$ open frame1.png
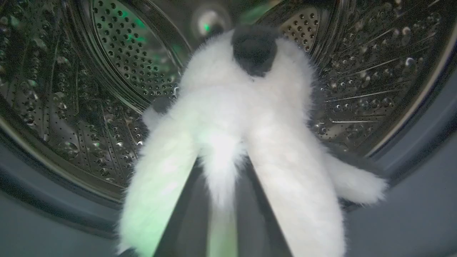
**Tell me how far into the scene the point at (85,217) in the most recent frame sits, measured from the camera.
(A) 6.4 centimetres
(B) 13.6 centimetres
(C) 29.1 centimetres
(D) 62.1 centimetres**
(B)

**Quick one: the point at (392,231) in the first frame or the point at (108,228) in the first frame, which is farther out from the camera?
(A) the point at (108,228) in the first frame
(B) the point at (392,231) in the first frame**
(A)

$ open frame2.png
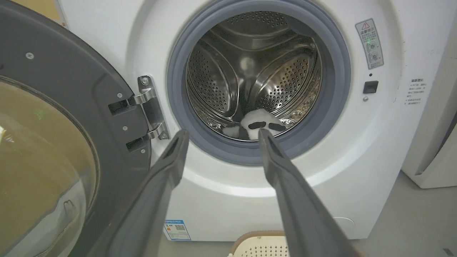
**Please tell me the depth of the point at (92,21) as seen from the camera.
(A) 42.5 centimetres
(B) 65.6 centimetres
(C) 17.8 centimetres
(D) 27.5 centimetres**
(D)

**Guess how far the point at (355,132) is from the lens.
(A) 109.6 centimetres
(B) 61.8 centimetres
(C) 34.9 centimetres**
(C)

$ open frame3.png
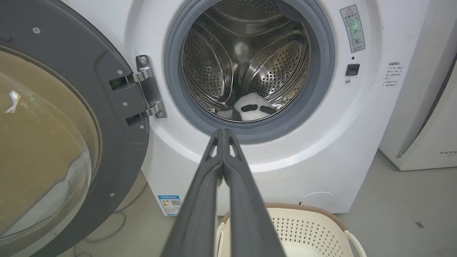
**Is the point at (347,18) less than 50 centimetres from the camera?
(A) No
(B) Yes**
(B)

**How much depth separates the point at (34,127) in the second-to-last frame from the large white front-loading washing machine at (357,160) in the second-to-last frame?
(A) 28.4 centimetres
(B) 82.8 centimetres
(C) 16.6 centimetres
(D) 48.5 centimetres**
(C)

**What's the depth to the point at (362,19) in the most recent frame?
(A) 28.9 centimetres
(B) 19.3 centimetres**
(A)

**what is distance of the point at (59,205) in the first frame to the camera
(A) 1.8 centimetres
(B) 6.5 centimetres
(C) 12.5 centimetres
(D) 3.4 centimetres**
(C)

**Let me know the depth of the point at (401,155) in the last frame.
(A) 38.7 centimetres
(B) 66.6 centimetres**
(B)

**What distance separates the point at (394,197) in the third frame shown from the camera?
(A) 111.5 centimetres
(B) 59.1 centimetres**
(B)

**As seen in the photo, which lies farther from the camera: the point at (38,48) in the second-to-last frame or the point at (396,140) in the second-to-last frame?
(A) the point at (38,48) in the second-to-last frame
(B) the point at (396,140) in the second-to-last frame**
(B)

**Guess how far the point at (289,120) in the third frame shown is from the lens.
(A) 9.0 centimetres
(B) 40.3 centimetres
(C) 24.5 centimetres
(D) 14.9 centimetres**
(B)

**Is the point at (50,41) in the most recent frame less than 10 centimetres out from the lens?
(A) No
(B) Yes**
(A)

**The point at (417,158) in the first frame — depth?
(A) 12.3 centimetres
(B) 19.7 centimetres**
(A)

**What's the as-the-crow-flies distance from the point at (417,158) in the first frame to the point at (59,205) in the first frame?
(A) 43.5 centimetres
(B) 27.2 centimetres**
(B)

